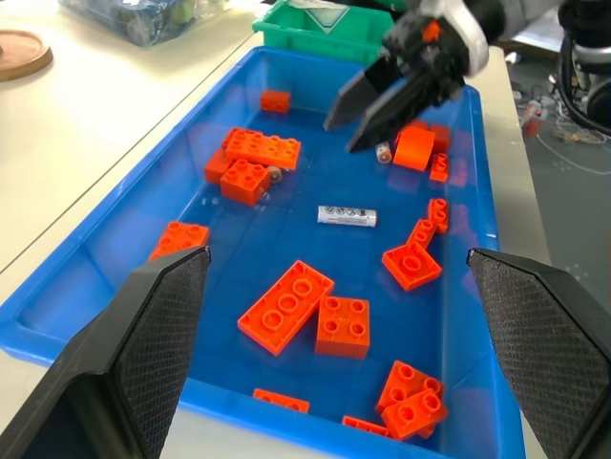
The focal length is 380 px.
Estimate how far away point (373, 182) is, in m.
0.340
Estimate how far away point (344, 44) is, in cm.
38.8
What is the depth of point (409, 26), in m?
0.261
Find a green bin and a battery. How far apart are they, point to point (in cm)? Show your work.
Green bin: pixel (296, 37), depth: about 39.6 cm
Battery: pixel (346, 215), depth: about 29.5 cm
Offset across the image: about 19.8 cm
Depth offset = 39.6 - 29.5 = 10.1 cm
Straight-line distance = sqrt(offset across the image^2 + depth offset^2) = sqrt(19.8^2 + 10.1^2) = 22.2 cm
